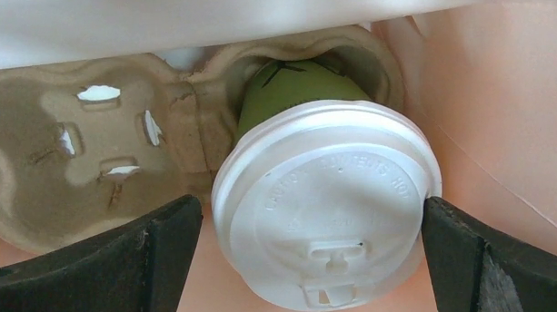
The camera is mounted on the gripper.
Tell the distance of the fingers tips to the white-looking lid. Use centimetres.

approximately 2.4 centimetres

